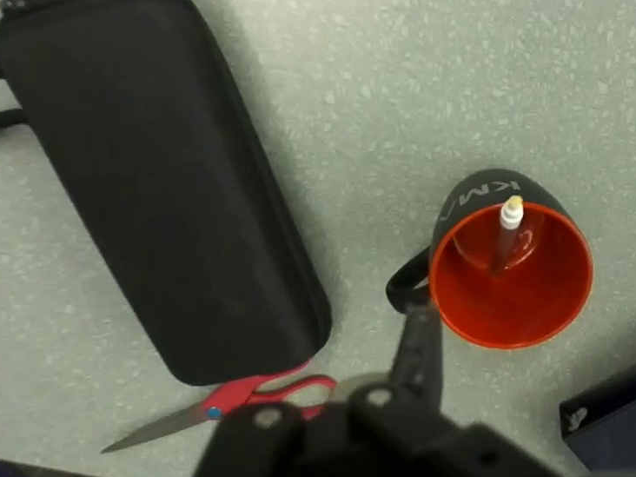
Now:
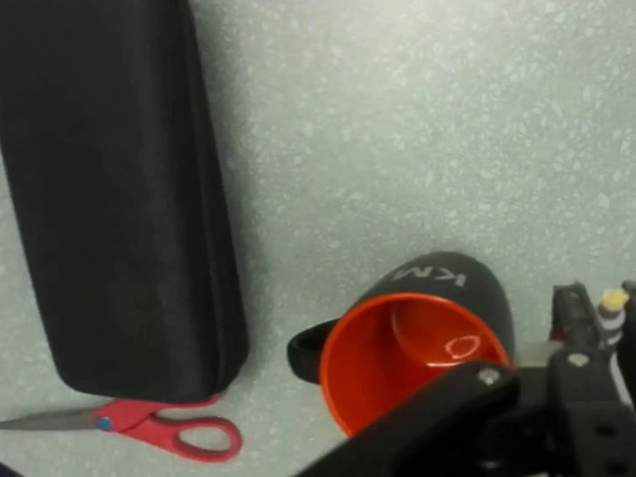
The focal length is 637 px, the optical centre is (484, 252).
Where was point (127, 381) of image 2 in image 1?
[243, 363]
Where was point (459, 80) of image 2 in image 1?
[455, 16]
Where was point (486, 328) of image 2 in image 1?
[558, 217]
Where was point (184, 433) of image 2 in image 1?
[287, 398]
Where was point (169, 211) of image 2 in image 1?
[245, 203]
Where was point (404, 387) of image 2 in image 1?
[481, 293]
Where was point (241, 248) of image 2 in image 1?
[295, 222]
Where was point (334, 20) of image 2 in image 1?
out of view
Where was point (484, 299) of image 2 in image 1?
[539, 196]
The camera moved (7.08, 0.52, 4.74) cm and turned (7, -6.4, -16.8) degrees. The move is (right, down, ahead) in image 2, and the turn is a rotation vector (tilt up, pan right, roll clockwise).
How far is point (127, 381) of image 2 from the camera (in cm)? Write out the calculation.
Match in image 1: (243, 363)
Lens distortion: small
Without the rotation = (243, 363) rotated by (-7, 6.4, 16.8) degrees = (284, 374)
Shift in x = 284 − 127 = 157 px
Pixels from centre = 284 − 484 = -200 px
Depth = (focal length × move right − pixels from centre × move ahead) / shift = (637 × 7.08 − (-200) × 4.74) / 157 = (4509.96 − (-948)) / 157 = 5457.96 / 157 = 34.8 cm
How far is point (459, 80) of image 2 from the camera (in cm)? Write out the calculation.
Match in image 1: (455, 16)
Lens distortion: small
Without the rotation = (455, 16) rotated by (-7, 6.4, 16.8) degrees = (581, 111)
Shift in x = 581 − 459 = 122 px
Pixels from centre = 581 − 484 = 97 px
Depth = (focal length × move right − pixels from centre × move ahead) / shift = (637 × 7.08 − 97 × 4.74) / 122 = (4509.96 − 459.78) / 122 = 4050.18 / 122 = 33.2 cm
